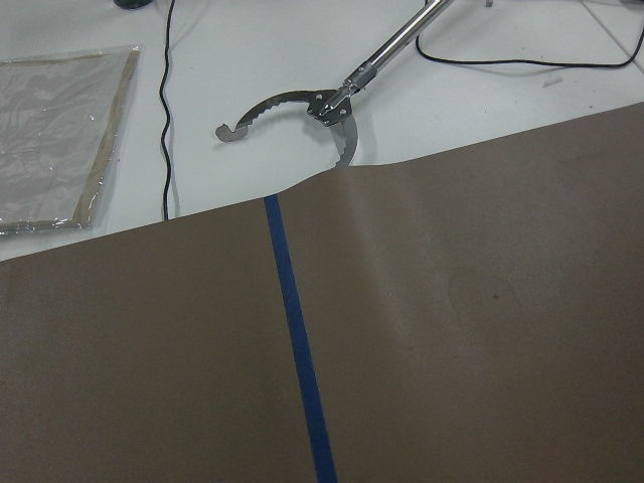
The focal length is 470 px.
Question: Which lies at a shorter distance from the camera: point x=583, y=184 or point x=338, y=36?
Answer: point x=583, y=184

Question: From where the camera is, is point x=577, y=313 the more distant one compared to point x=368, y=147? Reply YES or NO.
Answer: NO

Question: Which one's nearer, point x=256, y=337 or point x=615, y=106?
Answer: Point x=256, y=337, by the look of it.

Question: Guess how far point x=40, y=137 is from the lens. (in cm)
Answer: Roughly 54.2 centimetres from the viewpoint.

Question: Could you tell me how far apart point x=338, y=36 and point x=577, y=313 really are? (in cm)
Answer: Best guess: 45.2 centimetres.

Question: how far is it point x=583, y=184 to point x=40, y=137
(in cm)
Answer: 55.8 centimetres

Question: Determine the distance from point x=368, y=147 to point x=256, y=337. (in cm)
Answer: Close to 27.2 centimetres.

